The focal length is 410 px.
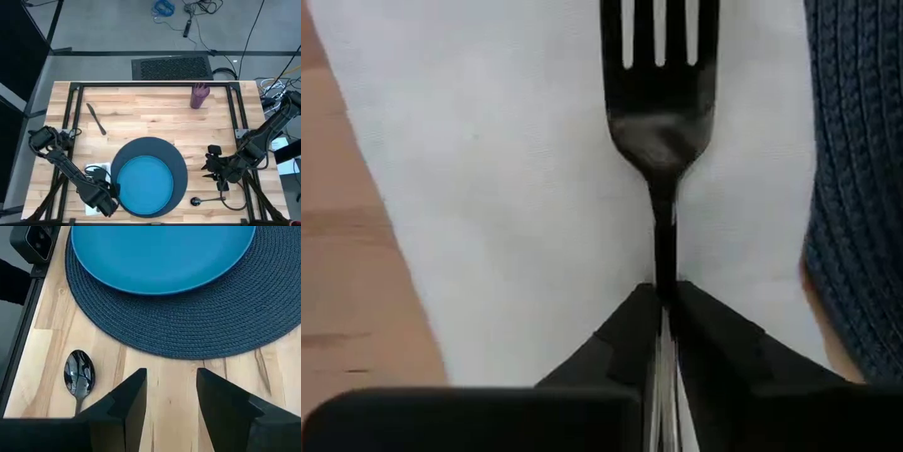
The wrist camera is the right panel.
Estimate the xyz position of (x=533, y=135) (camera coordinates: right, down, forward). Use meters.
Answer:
(-0.020, -0.026, 0.120)

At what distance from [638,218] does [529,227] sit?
0.035 metres

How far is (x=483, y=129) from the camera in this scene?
12.3cm

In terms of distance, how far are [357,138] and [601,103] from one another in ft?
0.274

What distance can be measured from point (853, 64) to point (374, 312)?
0.570 feet

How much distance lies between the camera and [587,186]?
12.1 centimetres

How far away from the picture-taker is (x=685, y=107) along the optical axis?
3.94 inches

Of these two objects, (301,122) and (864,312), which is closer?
(864,312)

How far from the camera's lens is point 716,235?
0.115m

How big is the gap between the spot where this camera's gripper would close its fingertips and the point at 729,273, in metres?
0.023

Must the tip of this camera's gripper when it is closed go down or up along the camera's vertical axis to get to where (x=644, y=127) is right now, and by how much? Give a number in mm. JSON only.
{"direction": "up", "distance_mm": 45}

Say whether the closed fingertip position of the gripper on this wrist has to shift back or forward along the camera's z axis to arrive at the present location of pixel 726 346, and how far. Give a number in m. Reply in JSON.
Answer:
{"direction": "back", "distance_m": 0.042}

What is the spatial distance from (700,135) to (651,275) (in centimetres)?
4.4

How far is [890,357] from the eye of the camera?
114 millimetres

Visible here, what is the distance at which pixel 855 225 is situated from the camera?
110mm

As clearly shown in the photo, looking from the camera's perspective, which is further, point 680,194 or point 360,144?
point 360,144

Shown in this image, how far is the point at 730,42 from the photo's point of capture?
105 mm

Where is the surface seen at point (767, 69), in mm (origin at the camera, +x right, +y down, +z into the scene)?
(44, -42, 107)

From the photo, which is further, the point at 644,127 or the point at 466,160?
the point at 466,160

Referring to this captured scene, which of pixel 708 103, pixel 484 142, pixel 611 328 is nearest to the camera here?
pixel 611 328

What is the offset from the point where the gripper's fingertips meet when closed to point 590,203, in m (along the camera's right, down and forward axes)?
(-0.021, -0.027, 0.013)

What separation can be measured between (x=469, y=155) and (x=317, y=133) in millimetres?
57

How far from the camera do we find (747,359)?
0.204 feet

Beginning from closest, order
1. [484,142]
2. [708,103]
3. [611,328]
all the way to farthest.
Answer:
1. [611,328]
2. [708,103]
3. [484,142]

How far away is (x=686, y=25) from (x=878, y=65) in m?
0.054

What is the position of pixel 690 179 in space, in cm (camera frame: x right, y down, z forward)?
(2.5, -1.3, 11.3)

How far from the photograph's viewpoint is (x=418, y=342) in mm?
150
